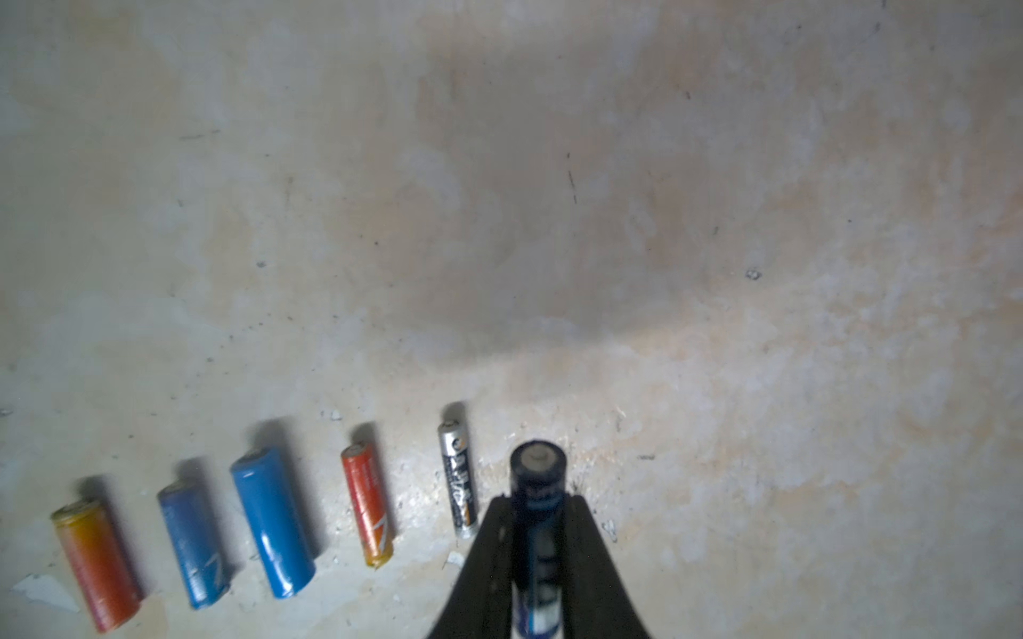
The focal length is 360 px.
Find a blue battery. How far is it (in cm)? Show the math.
Location: (257, 471)
Endpoints: (251, 452), (299, 591)
Span in pixels = sqrt((299 - 251)^2 + (591 - 452)^2) = 147 px
Physical span: about 5.0 cm
Depth = focal length * physical span / span in pixels = 360 * 5.0 / 147 = 12.2 cm
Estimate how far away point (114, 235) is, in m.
0.12
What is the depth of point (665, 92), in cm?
13.7
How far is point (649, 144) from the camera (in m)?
0.14
